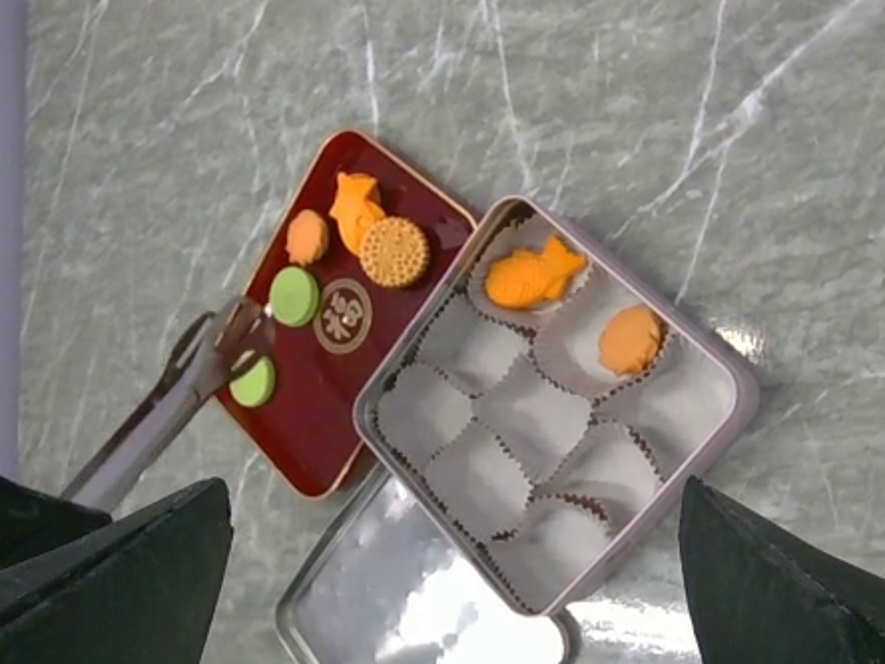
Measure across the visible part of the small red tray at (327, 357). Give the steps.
True size ≈ 24.2 cm
Edge pixels: (266, 455), (405, 164)
Size in the image = sqrt((405 - 266)^2 + (455 - 164)^2) = 322 px
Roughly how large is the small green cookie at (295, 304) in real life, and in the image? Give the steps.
True size ≈ 4.4 cm
Edge pixels: (295, 268), (295, 326)
Size in the image = 326 - 268 = 58 px
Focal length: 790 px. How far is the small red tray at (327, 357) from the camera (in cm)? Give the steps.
Distance from the camera = focal length * true size / size in the image = 790 * 24.2 / 322 = 59.4 cm
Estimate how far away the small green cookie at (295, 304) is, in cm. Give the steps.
Distance from the camera = focal length * true size / size in the image = 790 * 4.4 / 58 = 59.9 cm
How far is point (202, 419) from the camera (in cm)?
66.1
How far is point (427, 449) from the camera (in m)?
0.511
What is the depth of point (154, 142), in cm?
70.4
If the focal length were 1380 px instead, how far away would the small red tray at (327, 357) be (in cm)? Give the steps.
Distance from the camera = focal length * true size / size in the image = 1380 * 24.2 / 322 = 103.7 cm
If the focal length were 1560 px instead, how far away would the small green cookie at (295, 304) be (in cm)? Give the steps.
Distance from the camera = focal length * true size / size in the image = 1560 * 4.4 / 58 = 118.3 cm
